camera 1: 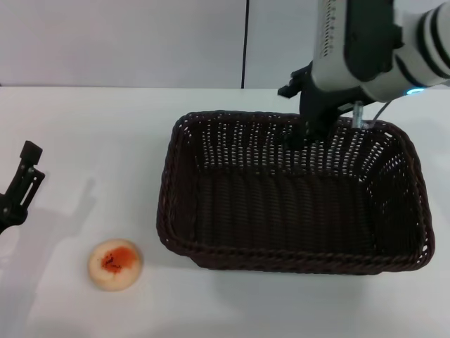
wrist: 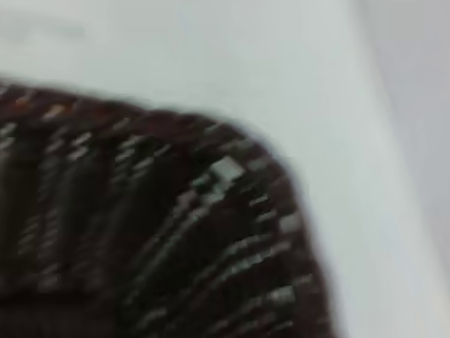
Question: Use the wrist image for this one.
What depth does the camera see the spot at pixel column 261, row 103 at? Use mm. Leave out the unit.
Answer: 413

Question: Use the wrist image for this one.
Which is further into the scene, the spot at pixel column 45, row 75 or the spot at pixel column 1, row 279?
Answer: spot at pixel column 45, row 75

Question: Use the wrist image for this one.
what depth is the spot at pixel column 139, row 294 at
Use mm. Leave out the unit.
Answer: 325

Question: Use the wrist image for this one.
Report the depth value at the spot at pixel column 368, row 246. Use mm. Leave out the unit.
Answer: 394

